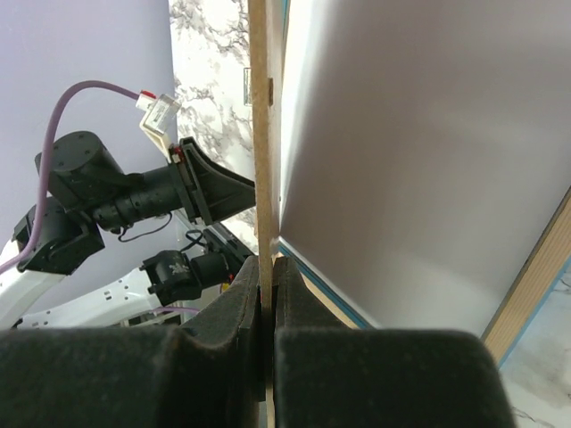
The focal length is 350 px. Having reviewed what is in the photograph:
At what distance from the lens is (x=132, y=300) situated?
55.4cm

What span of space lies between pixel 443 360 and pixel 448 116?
0.270 metres

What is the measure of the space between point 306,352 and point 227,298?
0.215 ft

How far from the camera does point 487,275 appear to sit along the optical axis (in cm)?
26.6

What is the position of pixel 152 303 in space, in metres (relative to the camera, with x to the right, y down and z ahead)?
(-0.223, 0.144, 0.572)

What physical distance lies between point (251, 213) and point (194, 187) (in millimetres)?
167

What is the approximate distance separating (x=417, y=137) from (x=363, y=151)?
62 millimetres

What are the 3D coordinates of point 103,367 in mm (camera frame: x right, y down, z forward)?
(-17, 14, 31)

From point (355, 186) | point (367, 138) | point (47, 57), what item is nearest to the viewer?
point (367, 138)

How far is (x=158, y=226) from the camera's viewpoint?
88.5 cm

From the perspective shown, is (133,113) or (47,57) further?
(133,113)

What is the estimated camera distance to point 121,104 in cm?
71.9

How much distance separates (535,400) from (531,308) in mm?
73

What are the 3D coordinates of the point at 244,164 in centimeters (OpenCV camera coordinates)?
(-6.6, -7.9, 54.1)

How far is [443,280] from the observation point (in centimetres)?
29.9

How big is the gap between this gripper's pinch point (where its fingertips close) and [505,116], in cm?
19.2

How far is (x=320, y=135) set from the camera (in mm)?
385

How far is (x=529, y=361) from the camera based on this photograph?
254 mm

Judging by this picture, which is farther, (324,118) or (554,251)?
(324,118)

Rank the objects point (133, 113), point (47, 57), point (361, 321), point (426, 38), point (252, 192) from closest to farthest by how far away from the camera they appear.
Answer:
point (426, 38), point (361, 321), point (252, 192), point (47, 57), point (133, 113)

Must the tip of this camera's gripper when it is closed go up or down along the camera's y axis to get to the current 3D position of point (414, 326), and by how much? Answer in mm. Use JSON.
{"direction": "down", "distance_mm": 88}

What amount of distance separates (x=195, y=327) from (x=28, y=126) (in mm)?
759

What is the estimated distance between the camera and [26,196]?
2.253 ft

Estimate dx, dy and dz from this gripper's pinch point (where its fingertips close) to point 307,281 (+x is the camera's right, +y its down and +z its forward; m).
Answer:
(0.032, 0.067, 0.315)

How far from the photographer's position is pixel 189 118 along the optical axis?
0.683 m

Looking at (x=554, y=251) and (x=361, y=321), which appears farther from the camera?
(x=361, y=321)

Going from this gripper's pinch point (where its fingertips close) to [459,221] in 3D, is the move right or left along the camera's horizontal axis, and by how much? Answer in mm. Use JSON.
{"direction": "right", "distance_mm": 141}
